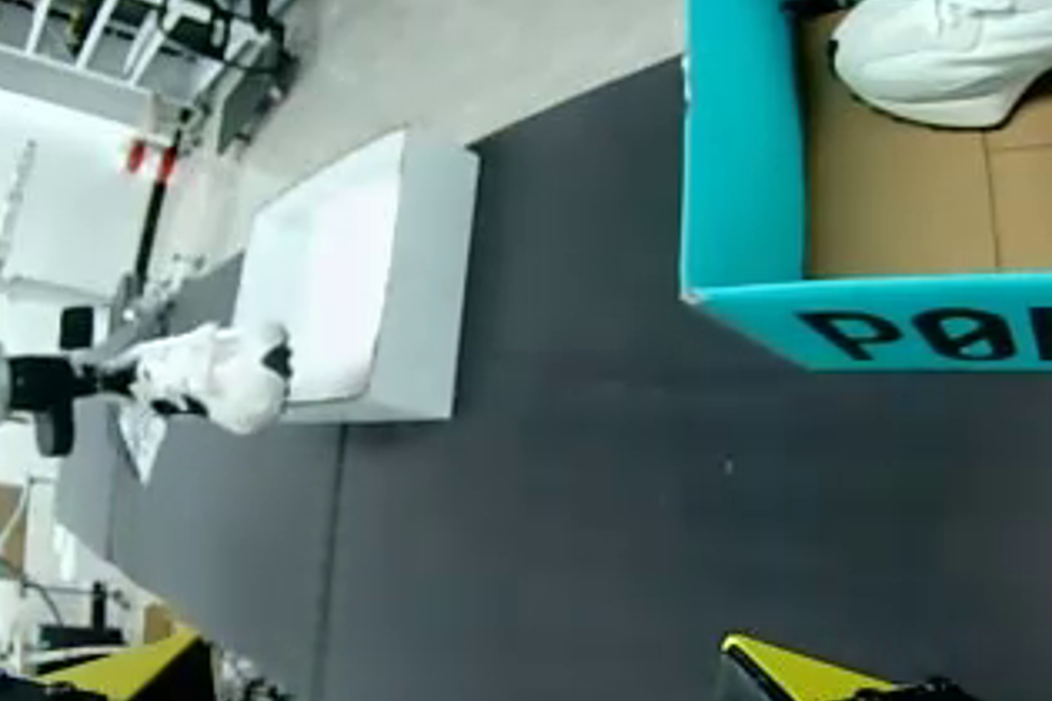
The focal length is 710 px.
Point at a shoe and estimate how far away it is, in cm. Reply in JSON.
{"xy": [215, 372], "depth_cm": 62.5}
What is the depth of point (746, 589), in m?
0.441
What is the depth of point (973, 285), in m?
0.228
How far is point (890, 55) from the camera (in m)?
0.342
